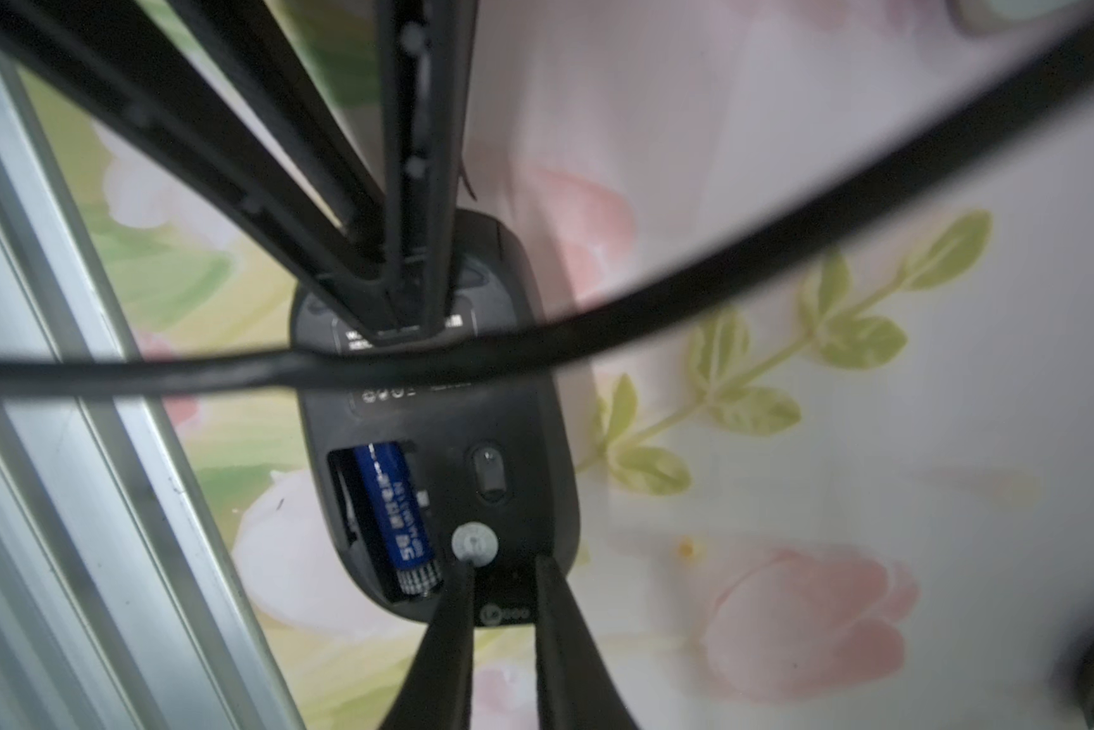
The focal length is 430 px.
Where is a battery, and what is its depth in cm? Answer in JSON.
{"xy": [382, 459], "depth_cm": 9.4}
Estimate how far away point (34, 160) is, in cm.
11.0
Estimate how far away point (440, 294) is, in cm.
7.6
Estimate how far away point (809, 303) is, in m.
0.117
